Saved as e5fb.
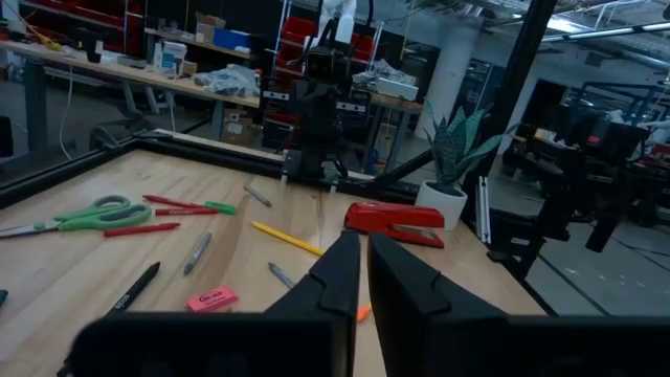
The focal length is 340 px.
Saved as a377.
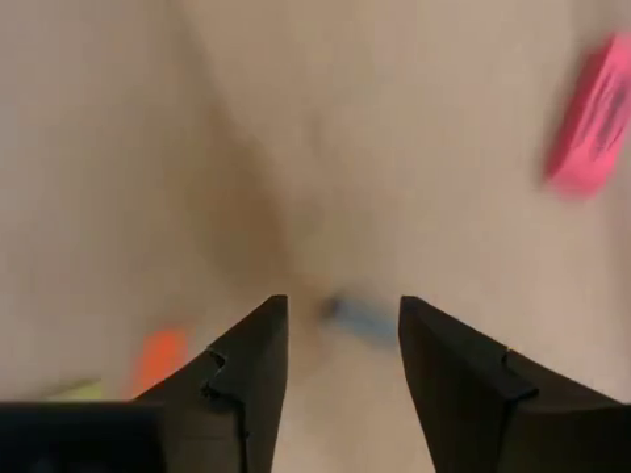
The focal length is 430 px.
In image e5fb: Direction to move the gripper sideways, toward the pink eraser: left.
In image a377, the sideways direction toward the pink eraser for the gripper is right.
